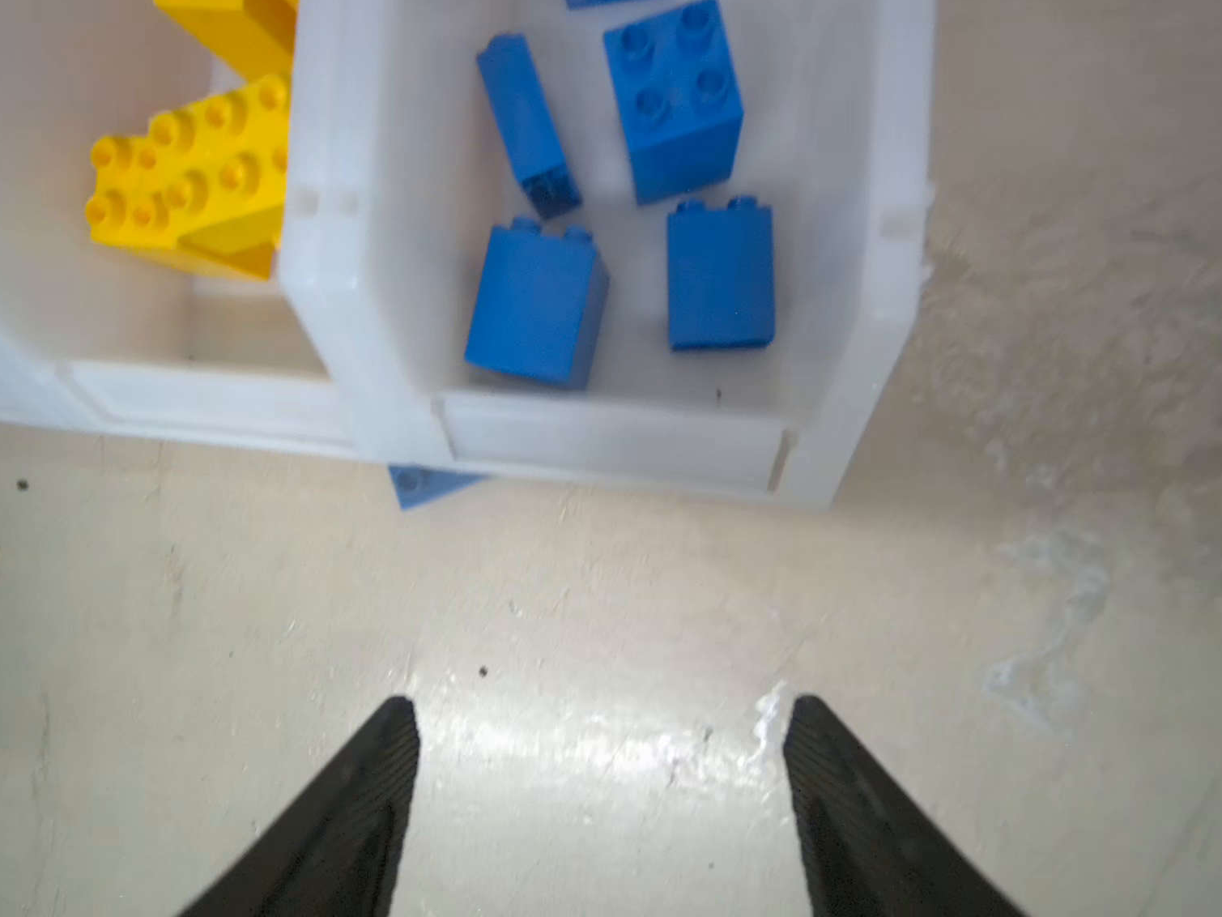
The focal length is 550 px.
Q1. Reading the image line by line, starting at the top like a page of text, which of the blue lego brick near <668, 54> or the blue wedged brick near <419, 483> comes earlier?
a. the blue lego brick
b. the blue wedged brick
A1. a

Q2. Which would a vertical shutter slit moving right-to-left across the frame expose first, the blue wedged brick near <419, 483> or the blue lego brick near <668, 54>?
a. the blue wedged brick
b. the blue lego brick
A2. b

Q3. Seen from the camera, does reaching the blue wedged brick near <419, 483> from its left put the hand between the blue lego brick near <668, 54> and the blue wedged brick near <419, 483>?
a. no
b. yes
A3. a

